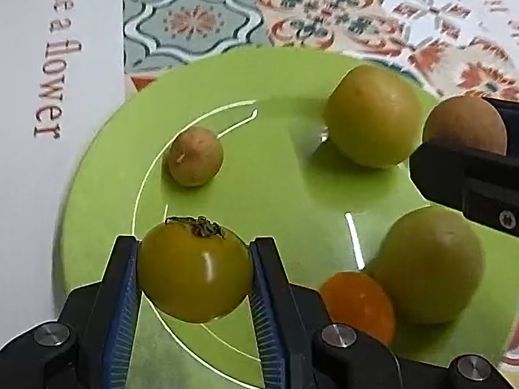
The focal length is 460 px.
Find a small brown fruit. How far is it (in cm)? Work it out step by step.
Position in the image: (194, 156)
Edge pixels: (172, 180), (216, 136)
Apparent size = √((216 − 172)² + (180 − 136)²) = 62 px
Real size ≈ 2.9 cm
Distance = focal length × real size / apparent size = 460 × 2.9 / 62 = 21.5 cm
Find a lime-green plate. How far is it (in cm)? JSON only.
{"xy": [126, 180], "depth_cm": 21.0}
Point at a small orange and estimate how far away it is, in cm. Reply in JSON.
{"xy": [357, 304], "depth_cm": 15.0}
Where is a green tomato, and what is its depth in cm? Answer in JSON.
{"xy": [196, 274], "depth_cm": 9.8}
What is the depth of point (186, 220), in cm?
10.8
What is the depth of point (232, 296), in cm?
10.2
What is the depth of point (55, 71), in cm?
28.5
